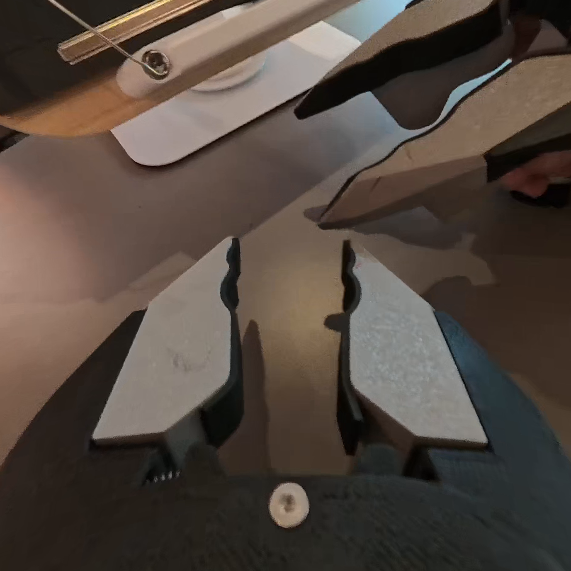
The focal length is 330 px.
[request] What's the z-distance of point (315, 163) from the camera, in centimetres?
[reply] 23.5 cm.
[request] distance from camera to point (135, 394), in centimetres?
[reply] 7.2 cm.
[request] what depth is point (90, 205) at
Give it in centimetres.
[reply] 24.1 cm.
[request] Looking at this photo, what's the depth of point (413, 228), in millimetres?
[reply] 200 mm.
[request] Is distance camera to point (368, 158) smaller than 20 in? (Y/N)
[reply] Y.
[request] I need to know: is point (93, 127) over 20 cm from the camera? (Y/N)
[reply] N.
